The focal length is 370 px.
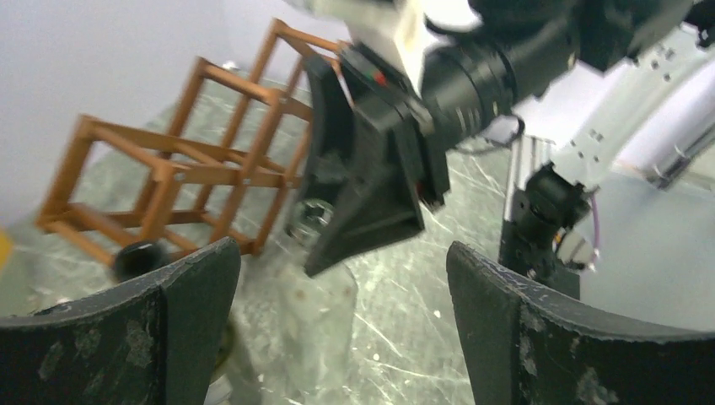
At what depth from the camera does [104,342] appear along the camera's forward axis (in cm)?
7.0

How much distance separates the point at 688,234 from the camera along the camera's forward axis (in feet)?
2.112

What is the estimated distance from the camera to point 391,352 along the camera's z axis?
464mm

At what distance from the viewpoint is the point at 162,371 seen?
3.56 inches

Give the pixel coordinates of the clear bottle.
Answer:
(317,312)

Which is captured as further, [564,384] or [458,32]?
[458,32]

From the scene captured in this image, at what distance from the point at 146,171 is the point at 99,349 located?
65.9cm

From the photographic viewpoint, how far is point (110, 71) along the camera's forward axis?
24.49 inches

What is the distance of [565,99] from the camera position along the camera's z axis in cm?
72.0

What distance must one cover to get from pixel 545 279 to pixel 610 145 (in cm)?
21.4

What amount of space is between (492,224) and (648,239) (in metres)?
0.276

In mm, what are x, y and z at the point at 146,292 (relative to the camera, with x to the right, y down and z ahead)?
(-52, 21, 89)

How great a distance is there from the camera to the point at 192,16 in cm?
75.9

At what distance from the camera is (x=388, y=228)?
225 mm

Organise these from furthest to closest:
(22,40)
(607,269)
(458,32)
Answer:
(607,269) > (22,40) > (458,32)

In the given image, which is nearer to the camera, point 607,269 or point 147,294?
point 147,294

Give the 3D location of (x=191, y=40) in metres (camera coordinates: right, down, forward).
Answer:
(-0.354, -0.352, 0.776)

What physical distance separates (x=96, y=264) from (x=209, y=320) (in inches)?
20.01
